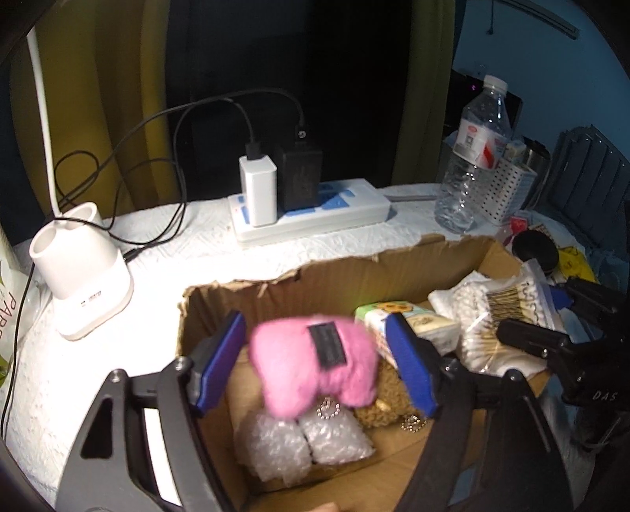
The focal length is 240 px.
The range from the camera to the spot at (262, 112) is 22.0 inches.
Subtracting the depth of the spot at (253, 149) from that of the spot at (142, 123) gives -2.8 inches.
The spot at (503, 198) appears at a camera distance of 11.9 inches.
